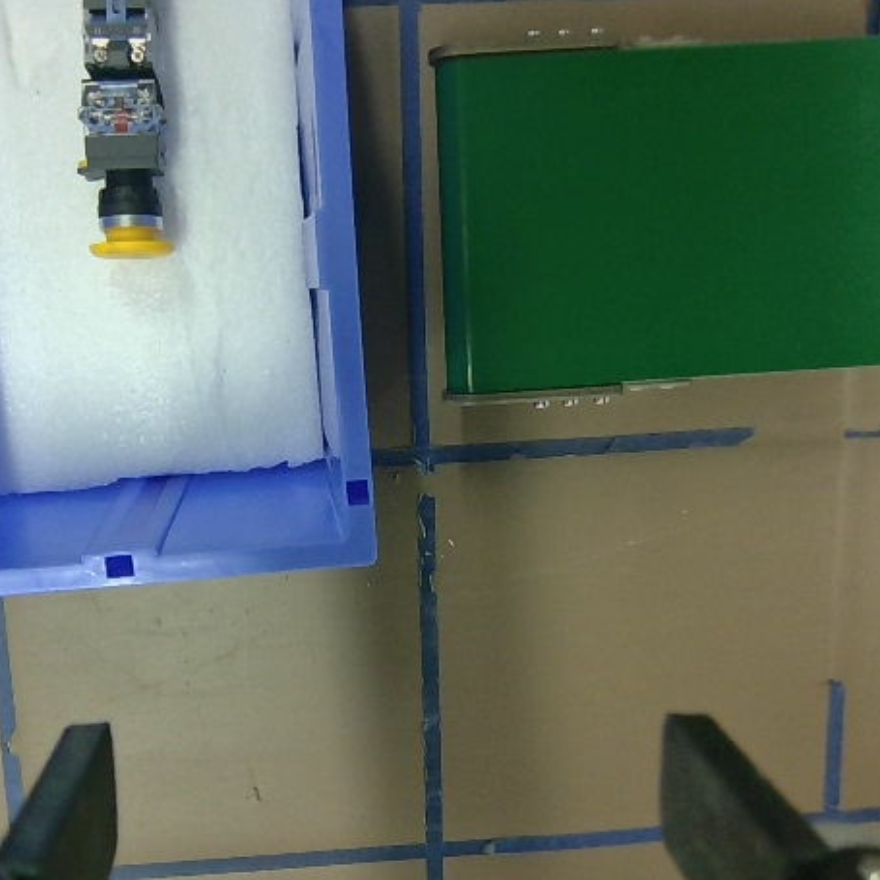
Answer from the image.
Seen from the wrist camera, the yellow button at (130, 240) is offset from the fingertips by 9 cm to the left.
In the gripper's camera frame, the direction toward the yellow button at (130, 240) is up.
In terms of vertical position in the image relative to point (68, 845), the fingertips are further up.
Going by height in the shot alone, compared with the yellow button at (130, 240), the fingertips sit lower.
